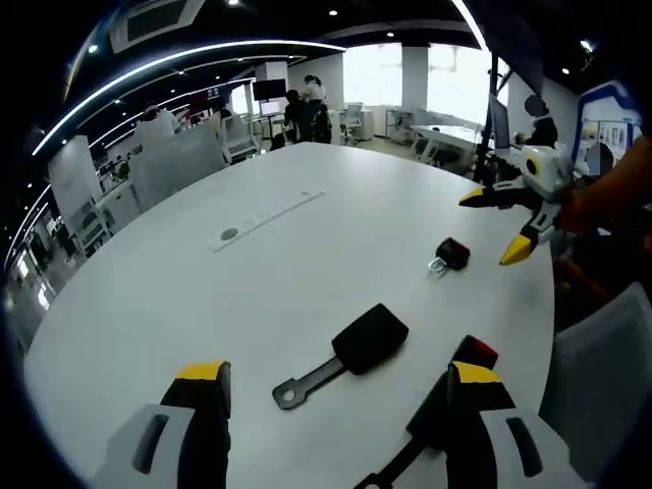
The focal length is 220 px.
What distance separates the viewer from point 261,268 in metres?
0.34

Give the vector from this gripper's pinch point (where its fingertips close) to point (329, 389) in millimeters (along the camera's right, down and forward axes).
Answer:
(-10, 79, 84)

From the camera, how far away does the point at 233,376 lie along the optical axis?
0.672 ft

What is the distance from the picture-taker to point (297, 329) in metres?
0.26

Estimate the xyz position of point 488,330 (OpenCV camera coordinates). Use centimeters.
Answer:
(21.3, 9.9, 23.4)

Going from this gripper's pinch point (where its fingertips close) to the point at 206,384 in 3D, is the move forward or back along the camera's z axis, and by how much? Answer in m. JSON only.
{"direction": "back", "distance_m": 0.048}

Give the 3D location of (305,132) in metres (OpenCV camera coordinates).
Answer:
(-0.394, -1.644, 2.434)

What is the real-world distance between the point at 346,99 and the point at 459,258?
594.7cm

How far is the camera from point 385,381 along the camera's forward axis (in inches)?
8.02

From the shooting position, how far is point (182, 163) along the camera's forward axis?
0.72 m

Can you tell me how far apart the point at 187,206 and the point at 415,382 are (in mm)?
713

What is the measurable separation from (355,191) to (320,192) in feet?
0.30

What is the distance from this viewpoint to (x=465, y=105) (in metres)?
3.00

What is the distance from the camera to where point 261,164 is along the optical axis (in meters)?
0.78

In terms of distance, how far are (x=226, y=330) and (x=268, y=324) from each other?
0.197 ft

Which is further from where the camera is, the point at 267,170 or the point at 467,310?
the point at 267,170

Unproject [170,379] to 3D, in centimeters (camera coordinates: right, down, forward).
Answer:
(-21.3, 15.5, 18.6)

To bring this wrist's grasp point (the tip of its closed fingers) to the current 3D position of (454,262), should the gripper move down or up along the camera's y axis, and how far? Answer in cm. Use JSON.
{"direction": "up", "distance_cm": 5.4}

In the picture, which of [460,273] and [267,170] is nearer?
[460,273]

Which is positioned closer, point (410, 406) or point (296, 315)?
point (410, 406)

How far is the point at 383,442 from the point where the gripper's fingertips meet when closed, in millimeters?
134

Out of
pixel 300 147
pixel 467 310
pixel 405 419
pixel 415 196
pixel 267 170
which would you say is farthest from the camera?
pixel 300 147

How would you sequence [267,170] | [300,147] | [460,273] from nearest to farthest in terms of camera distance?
[460,273]
[267,170]
[300,147]

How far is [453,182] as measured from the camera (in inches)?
24.71

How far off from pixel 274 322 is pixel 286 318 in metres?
0.02

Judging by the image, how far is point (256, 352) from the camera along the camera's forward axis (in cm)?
23.0

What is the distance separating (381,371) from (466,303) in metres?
0.17
